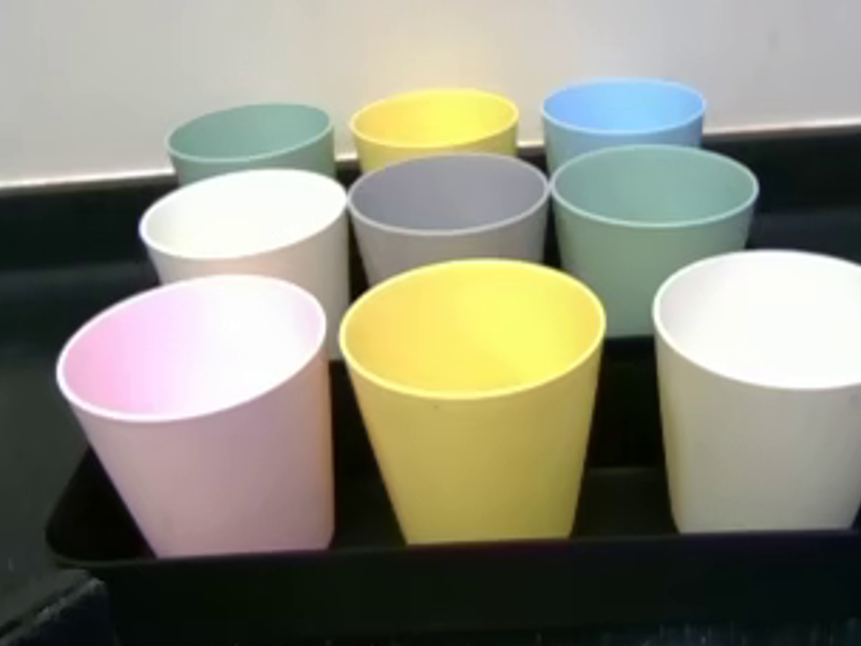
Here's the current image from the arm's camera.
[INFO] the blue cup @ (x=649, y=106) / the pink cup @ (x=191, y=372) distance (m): 0.25
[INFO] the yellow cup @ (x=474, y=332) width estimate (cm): 6
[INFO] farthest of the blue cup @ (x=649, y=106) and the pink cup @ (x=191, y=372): blue cup
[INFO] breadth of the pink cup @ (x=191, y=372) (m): 0.07
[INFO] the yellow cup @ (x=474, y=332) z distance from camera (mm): 295
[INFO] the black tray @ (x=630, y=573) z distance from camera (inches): 10
